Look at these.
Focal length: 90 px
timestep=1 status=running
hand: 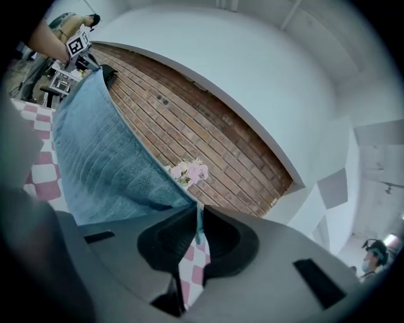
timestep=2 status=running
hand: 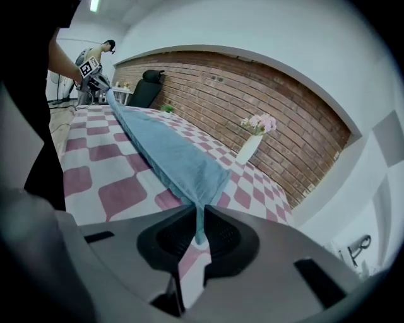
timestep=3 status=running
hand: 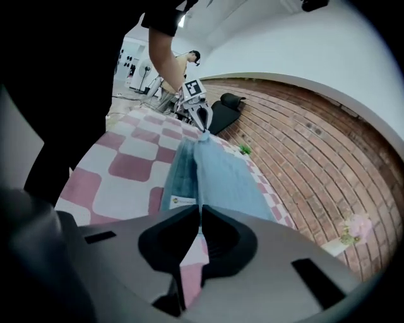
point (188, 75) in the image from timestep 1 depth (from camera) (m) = 0.495
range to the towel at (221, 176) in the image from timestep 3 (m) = 0.317
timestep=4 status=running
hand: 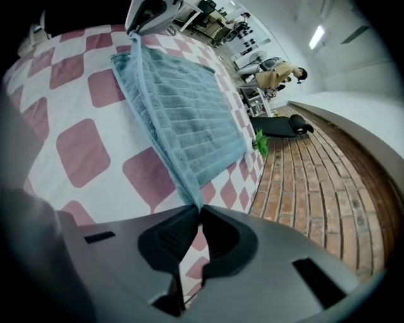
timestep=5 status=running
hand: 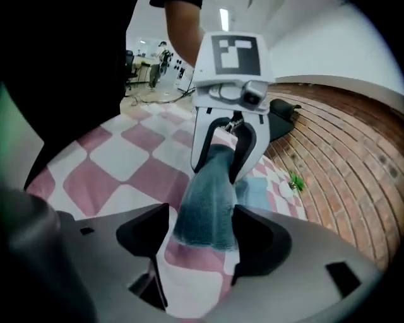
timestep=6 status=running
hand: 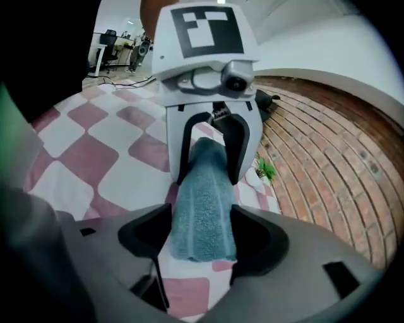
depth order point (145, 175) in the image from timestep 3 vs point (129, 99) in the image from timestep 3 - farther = point (129, 99) in the image from timestep 3
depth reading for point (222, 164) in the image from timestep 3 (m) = 0.385
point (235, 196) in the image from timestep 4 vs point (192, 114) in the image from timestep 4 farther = point (235, 196) in the image from timestep 4
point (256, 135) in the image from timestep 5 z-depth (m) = 0.115
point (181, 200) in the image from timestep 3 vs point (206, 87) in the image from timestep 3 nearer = point (181, 200) in the image from timestep 3
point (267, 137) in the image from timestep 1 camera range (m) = 0.471
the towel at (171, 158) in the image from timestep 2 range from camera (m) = 0.266
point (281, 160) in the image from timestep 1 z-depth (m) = 0.513
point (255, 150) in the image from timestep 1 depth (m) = 0.572
